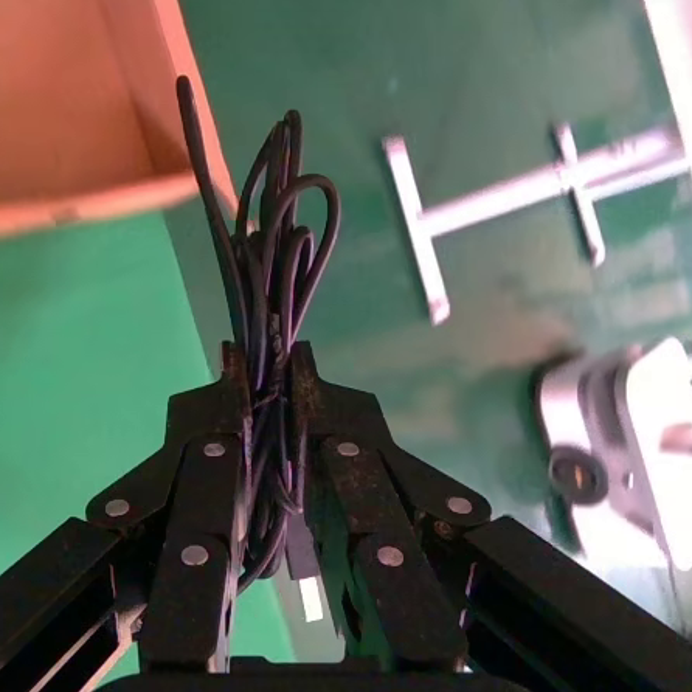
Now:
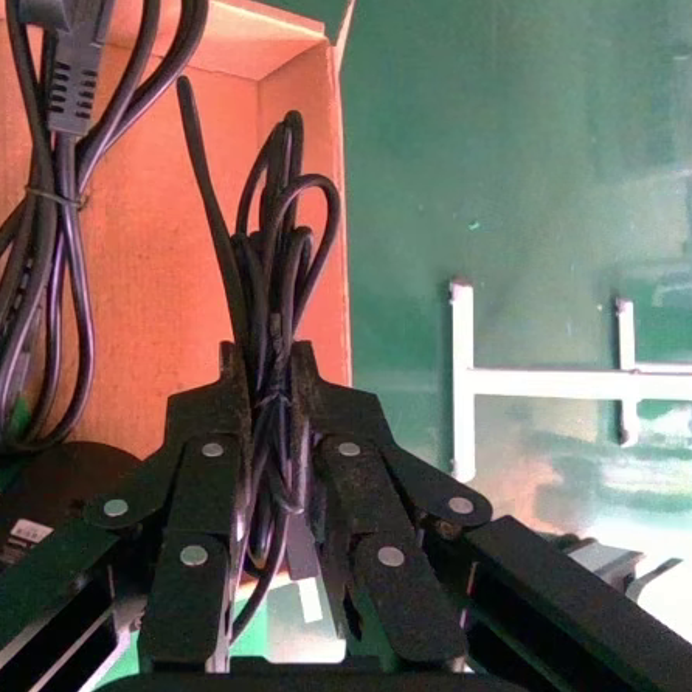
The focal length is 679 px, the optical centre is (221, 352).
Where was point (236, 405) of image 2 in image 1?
on the gripper
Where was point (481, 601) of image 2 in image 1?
on the gripper
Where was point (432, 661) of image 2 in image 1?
on the gripper
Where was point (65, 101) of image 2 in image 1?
out of view
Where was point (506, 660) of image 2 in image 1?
on the gripper
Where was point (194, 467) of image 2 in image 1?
on the gripper
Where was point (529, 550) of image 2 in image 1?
on the gripper
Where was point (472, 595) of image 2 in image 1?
on the gripper
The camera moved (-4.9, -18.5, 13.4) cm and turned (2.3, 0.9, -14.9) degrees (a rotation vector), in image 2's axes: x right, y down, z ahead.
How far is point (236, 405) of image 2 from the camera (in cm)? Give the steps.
Match in image 1: it moves with the camera, so can't triangulate
Depth by eye ≈ 12.8 cm
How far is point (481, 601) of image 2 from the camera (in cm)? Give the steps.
Match in image 1: it moves with the camera, so can't triangulate
Depth by eye ≈ 9.4 cm
